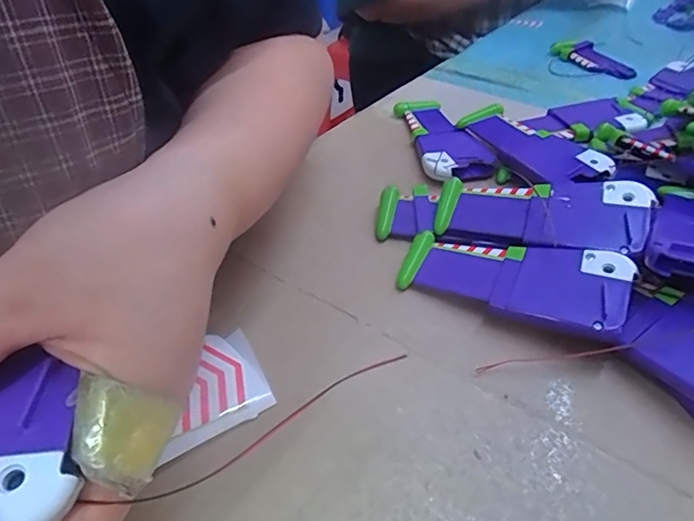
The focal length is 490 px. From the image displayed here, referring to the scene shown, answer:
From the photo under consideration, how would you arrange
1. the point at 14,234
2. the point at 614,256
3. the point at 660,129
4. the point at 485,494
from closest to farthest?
1. the point at 14,234
2. the point at 485,494
3. the point at 614,256
4. the point at 660,129

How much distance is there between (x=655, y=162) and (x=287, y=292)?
26.0 cm

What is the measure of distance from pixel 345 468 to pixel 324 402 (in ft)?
0.108

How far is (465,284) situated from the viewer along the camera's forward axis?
277mm

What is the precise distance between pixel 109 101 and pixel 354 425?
0.167m

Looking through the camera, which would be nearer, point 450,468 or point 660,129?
point 450,468

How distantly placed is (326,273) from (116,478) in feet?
0.604

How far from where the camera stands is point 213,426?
0.742ft

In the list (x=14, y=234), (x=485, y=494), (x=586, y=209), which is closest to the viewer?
(x=14, y=234)

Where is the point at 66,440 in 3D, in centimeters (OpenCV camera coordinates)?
(-7.5, 4.8, 13.2)

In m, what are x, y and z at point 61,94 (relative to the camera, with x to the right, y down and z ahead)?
(-0.087, -0.051, 0.150)

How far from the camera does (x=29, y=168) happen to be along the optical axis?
0.152m

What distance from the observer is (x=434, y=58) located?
2.301ft

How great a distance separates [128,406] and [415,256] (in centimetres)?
19.5

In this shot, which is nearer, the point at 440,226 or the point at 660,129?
the point at 440,226

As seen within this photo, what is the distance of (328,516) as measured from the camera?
20.1 centimetres

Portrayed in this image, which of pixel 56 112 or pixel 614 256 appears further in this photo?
pixel 614 256

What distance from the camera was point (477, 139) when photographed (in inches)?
15.34

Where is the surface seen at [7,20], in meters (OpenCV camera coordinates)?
(-0.096, -0.068, 0.138)

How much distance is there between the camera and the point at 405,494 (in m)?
0.207

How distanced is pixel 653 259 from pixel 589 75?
1.099 ft

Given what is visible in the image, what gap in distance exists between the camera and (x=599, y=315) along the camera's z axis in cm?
24.0

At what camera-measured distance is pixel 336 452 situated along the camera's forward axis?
0.722 ft
